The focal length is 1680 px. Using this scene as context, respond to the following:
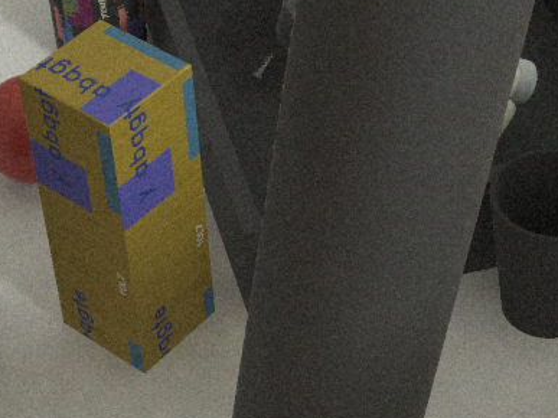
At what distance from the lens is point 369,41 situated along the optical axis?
1.519 feet

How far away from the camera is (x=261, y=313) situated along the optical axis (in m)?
0.556

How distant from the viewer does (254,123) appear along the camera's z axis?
1164 millimetres

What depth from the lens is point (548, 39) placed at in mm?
1218

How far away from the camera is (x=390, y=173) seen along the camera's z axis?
0.490 meters

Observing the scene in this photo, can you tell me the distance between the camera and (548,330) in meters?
1.007

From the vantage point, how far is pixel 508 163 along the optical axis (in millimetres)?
988

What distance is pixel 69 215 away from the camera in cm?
95.3
